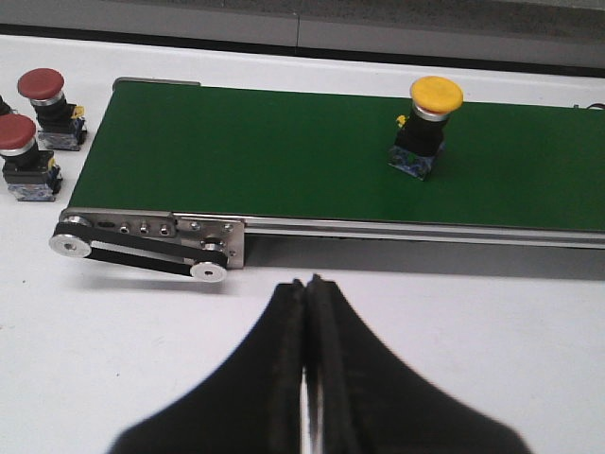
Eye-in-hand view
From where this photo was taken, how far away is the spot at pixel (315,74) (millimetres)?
571 mm
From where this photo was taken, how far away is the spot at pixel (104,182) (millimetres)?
352 mm
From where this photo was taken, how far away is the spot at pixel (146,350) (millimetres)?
346 mm
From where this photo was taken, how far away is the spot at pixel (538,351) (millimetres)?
369 mm
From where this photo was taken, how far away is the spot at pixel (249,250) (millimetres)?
408 mm
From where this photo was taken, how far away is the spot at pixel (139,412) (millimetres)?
318 mm
